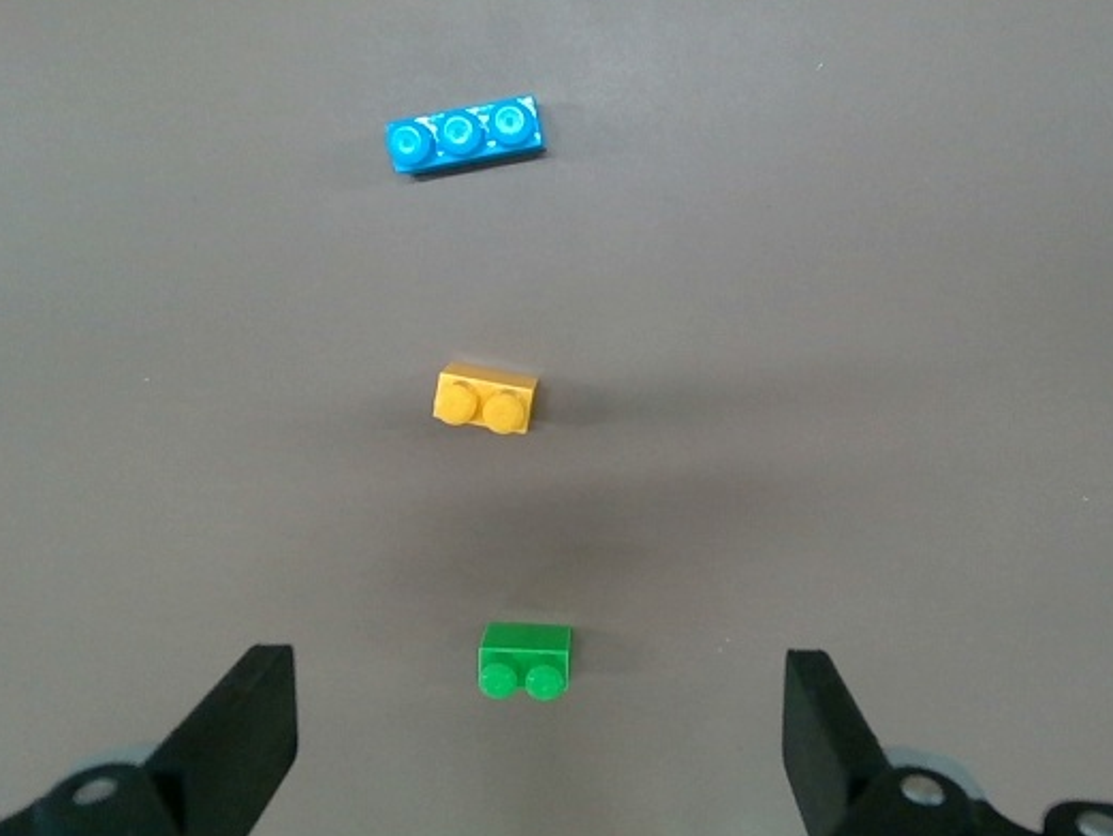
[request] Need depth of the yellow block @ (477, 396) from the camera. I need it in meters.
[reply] 0.543 m
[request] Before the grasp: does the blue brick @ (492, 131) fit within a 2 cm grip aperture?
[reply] no
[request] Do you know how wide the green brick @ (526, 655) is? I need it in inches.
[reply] 1.7 in
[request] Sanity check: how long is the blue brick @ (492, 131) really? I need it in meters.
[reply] 0.094 m
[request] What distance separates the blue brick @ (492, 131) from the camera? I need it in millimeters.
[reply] 507 mm
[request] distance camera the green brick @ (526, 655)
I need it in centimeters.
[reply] 58.1 cm
